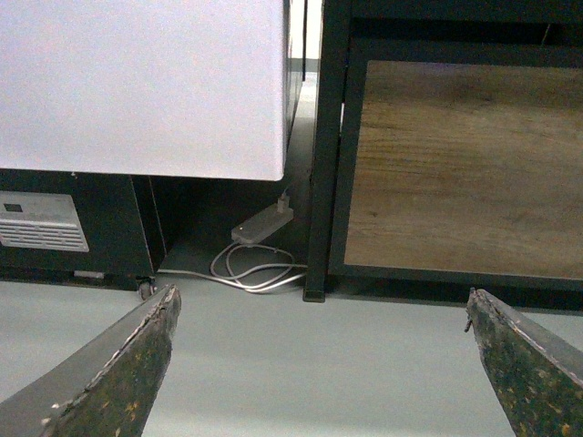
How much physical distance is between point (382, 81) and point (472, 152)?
20.8 cm

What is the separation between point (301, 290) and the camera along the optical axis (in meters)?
0.902

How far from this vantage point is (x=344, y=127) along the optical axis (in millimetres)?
621

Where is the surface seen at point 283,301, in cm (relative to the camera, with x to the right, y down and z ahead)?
(-1.9, 19.0, 87.4)

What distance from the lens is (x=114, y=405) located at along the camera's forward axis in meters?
0.070

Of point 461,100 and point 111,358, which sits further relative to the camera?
point 461,100

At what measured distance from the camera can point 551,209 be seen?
67.5 centimetres

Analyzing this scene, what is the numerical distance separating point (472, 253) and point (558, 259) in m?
0.179

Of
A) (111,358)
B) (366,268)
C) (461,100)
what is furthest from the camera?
(366,268)

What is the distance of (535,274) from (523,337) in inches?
32.88

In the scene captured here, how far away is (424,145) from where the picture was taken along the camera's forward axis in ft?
2.094

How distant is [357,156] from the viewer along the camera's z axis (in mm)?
647

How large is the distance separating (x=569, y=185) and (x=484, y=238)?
17.2cm

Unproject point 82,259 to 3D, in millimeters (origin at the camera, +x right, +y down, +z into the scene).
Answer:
(-489, 87, 845)

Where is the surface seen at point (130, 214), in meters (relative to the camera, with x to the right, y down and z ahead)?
(-0.351, -0.018, 0.790)

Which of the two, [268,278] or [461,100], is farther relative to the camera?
[268,278]

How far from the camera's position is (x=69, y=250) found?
2.740ft

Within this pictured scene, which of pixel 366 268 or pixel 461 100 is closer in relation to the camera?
pixel 461 100

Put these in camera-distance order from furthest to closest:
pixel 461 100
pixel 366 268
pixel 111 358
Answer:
pixel 366 268, pixel 461 100, pixel 111 358

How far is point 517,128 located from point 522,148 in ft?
0.156

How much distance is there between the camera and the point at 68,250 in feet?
2.740

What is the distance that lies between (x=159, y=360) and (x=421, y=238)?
2.342 ft

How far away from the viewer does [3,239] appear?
0.830 metres
